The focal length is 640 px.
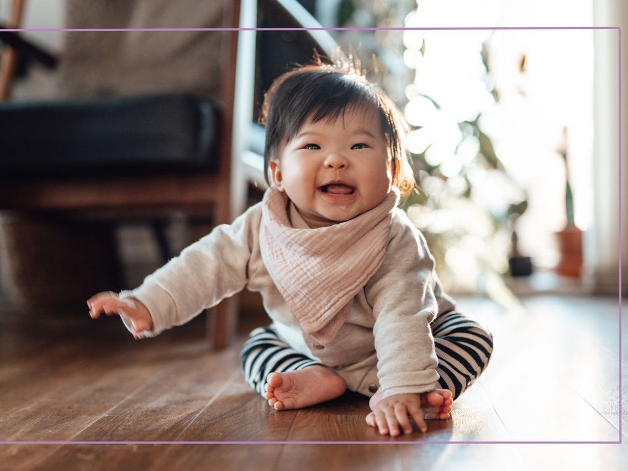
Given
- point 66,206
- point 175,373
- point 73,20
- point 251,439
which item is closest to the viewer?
point 251,439

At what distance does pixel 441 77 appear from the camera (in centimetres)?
71

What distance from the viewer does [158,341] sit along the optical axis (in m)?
1.05

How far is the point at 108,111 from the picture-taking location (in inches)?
37.8

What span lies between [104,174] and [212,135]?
184 mm

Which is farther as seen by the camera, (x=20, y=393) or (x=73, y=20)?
(x=73, y=20)

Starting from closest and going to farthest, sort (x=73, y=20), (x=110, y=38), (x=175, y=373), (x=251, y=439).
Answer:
1. (x=251, y=439)
2. (x=175, y=373)
3. (x=110, y=38)
4. (x=73, y=20)

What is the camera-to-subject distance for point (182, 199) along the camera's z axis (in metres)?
1.03

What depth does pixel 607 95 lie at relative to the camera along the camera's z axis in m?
1.04

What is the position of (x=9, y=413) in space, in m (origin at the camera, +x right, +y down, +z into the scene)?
(-0.30, 0.18, 0.63)

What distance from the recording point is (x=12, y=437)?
55 centimetres

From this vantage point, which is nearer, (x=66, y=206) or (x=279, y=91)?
(x=279, y=91)

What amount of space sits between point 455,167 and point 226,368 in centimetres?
40

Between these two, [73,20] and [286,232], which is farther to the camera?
[73,20]

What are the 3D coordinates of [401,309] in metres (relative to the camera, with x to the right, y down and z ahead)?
(0.08, 0.07, 0.60)

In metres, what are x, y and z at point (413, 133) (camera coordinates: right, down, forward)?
(0.10, -0.11, 0.67)

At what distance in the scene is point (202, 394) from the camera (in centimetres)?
71

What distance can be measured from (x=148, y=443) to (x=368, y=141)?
13.5 inches

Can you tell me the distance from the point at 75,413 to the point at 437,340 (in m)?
0.37

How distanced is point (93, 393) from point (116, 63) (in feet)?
2.76

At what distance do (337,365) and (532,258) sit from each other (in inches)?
40.2

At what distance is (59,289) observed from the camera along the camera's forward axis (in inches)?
38.1

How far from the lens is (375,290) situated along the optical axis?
642 mm
